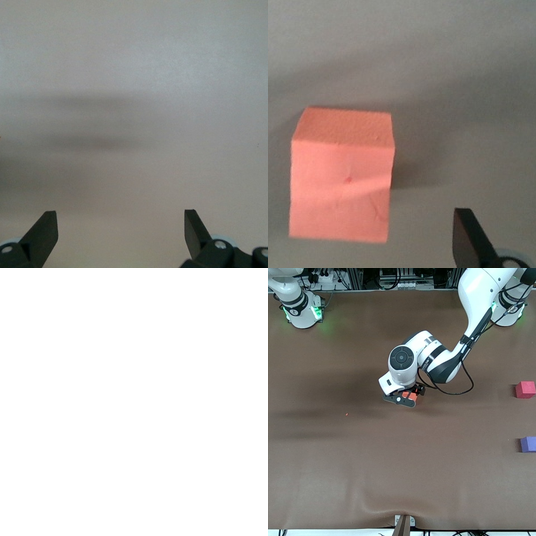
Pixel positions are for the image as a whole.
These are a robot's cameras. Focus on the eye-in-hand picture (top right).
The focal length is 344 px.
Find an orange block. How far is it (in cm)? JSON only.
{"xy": [342, 174], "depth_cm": 19.0}
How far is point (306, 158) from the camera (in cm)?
18.7
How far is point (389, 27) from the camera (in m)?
0.22
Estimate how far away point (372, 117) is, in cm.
22.9
